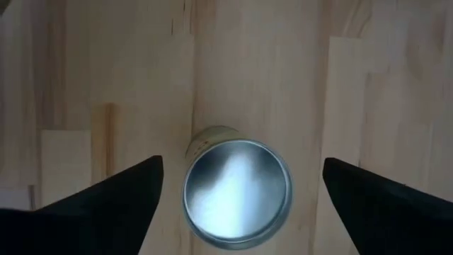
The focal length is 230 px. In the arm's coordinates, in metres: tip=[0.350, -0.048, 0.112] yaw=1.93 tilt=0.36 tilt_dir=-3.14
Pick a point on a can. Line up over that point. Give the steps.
Can: pixel (238, 193)
Where the gripper would land: (241, 163)
Offset right in the picture: about -0.001 m
Offset up in the picture: about -0.017 m
Picture right, in the arm's axes = (cos(yaw), sin(yaw)) = (cos(1.93), sin(1.93)) = (-0.352, 0.936)
Picture up, in the arm's axes = (-sin(yaw), cos(yaw)) = (-0.936, -0.352)
Move = offset right * picture right + offset up * picture up = -0.001 * (-0.352, 0.936) + (-0.017) * (-0.936, -0.352) = (0.016, 0.005) m
New position = tip + move = (0.350, -0.048) + (0.016, 0.005) = (0.366, -0.043) m
Distance to move = sqrt(0.016^2 + 0.005^2) = 0.017 m
Lined up to begin with (within 0.02 m)? 0.017 < 0.02, so yes
